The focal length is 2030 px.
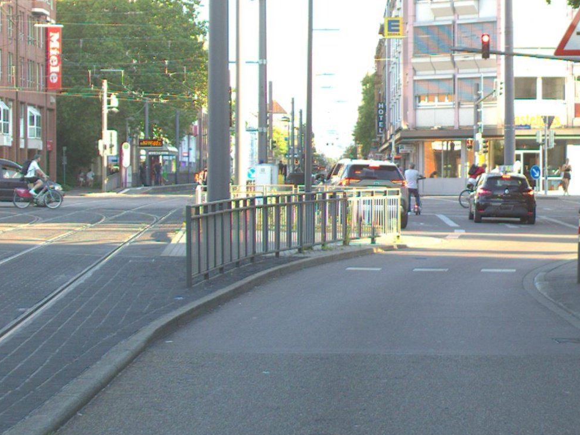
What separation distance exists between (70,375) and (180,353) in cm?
247

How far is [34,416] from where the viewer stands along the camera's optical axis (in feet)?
39.3

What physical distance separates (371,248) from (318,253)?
2.20m

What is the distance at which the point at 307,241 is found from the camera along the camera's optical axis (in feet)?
103

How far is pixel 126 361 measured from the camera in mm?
15010

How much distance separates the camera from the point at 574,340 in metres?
18.0

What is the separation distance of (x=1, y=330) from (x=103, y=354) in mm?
2636

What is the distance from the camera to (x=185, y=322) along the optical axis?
18.8 metres

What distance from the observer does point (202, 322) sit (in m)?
19.9

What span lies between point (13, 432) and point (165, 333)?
6354 mm

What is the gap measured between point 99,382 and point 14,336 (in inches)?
155

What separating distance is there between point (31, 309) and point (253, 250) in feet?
24.1

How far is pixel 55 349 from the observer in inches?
633

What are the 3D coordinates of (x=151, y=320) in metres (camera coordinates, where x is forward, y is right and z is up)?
(18.62, -1.27, -0.94)

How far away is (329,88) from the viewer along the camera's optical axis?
33.2 metres

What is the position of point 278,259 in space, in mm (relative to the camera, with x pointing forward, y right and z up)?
(29951, -173, -623)

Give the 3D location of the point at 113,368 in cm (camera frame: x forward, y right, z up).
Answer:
(1470, -127, -108)

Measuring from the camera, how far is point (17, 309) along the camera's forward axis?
67.5ft
